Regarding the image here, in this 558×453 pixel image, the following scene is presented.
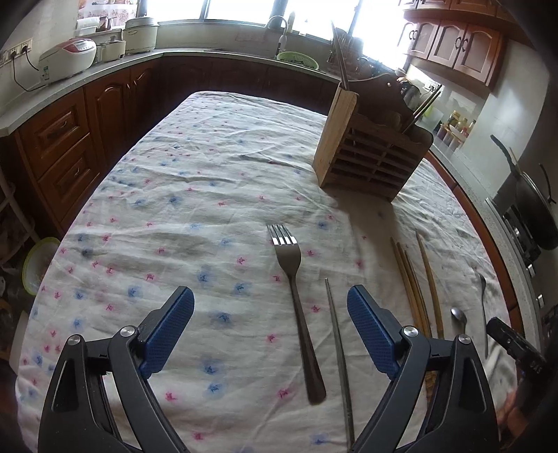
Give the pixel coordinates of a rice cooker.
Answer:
(66, 59)

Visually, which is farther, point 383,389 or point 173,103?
point 173,103

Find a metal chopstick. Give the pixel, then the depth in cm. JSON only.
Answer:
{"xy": [340, 355], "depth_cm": 15.0}

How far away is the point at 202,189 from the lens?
23.8 cm

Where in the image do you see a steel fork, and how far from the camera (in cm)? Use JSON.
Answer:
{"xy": [296, 296], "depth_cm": 17.7}

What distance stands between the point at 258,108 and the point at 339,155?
0.290m

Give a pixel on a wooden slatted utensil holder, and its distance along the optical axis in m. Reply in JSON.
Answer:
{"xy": [370, 153], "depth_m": 0.251}

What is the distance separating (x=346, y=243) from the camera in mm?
233

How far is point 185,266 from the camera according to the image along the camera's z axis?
0.173 metres

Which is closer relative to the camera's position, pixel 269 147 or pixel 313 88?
pixel 269 147

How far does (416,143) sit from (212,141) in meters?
0.306

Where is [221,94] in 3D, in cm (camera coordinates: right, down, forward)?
(-12.0, -34.1, 46.4)

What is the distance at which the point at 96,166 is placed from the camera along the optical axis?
77.1cm

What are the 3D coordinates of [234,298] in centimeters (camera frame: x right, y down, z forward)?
(-2.7, 5.6, 16.5)

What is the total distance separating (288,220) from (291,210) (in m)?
0.015

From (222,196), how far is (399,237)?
245mm

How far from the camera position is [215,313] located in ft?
0.504

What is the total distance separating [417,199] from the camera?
35.8cm

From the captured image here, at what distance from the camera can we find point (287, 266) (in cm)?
18.7

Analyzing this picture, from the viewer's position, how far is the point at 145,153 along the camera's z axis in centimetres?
26.1

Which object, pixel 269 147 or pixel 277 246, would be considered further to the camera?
pixel 269 147

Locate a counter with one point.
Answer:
(71, 82)

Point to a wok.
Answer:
(537,209)
